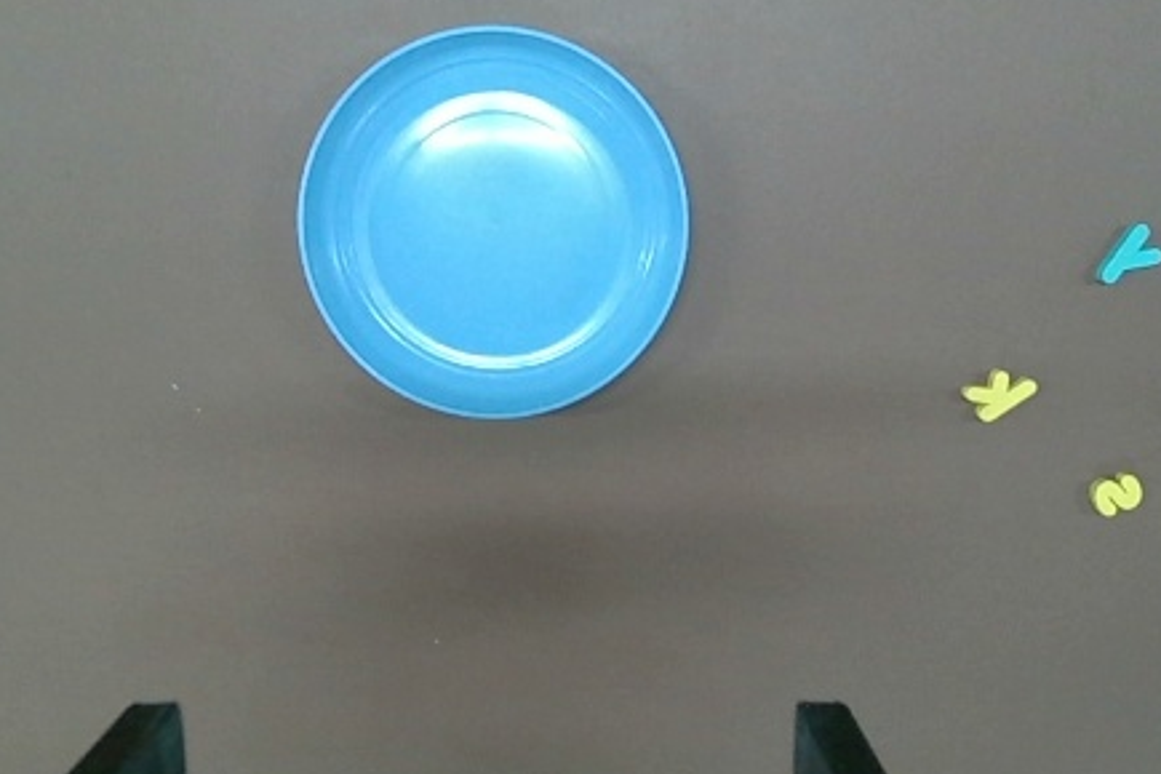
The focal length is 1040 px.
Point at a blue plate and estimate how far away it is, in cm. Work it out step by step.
Pixel: (492, 188)
Edges: (493, 28), (493, 417)
Apparent size = 417 - 28 = 389 px
Real size ≈ 19.7 cm
Distance from the camera = focal length · real size / apparent size = 1040 · 19.7 / 389 = 52.7 cm
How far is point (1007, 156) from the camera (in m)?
0.53
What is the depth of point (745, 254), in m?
0.54
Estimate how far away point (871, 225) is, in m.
0.54
